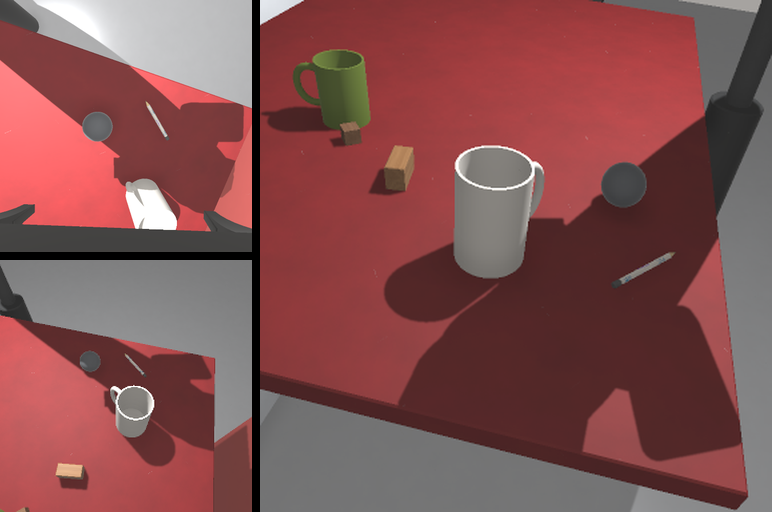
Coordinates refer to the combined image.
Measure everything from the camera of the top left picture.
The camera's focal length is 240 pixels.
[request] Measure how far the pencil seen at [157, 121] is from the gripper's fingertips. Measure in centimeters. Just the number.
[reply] 35.7
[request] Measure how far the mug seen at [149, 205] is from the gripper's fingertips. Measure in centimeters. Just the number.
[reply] 30.7
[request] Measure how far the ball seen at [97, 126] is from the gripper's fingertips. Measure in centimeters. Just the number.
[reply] 28.3
